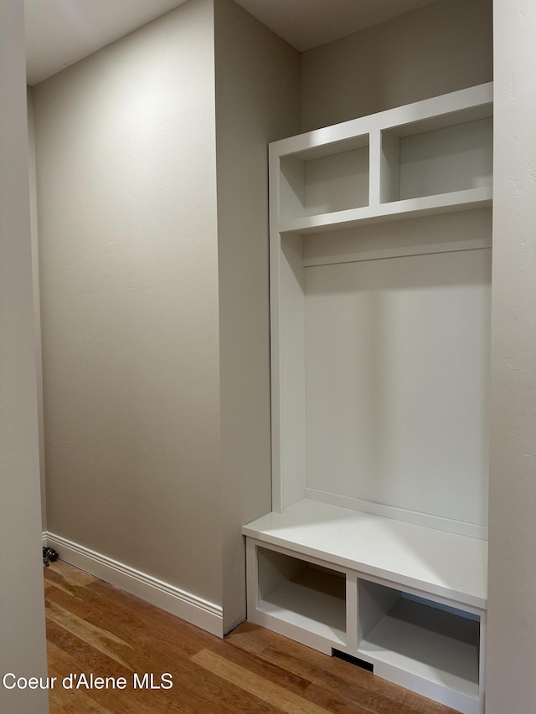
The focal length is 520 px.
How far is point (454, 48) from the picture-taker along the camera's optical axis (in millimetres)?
2107

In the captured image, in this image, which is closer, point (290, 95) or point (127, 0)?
point (127, 0)

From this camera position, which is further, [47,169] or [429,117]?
[47,169]

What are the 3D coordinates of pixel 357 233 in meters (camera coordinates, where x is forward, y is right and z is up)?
(2.38, 0.41, 0.56)

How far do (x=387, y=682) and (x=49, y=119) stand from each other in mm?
3084

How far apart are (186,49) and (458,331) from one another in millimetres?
1613

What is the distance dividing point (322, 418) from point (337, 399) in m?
0.12

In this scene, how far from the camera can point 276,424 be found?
7.92 feet

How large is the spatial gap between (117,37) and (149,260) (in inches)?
40.9

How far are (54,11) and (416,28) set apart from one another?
59.9 inches

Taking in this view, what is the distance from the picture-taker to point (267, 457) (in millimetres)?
2424

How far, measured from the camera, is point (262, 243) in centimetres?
235

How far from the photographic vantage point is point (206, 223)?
2.13m

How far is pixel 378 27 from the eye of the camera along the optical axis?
7.52ft

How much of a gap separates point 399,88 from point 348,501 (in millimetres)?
1863

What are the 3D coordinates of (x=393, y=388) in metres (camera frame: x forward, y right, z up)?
(2.33, 0.56, -0.14)

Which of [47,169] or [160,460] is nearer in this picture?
[160,460]

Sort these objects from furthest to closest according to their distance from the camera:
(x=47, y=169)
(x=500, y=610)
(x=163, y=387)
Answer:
(x=47, y=169)
(x=163, y=387)
(x=500, y=610)

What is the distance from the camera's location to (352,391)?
8.05 ft

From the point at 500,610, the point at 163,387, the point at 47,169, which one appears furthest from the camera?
the point at 47,169

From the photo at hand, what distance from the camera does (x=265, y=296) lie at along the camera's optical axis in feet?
7.83

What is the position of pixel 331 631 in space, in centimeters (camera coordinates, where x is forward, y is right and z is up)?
(210, 25, -110)

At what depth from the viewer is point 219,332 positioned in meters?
2.13
